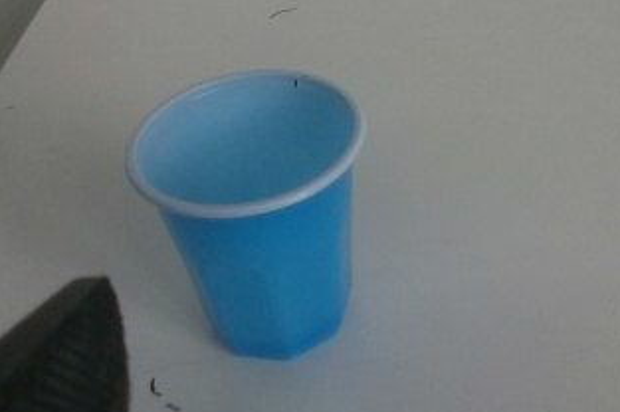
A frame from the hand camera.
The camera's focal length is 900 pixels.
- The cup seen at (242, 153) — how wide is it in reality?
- It measures about 6.2cm.
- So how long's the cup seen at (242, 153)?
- Roughly 9.4cm.
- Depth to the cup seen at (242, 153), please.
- It's roughly 32.5cm from the lens.
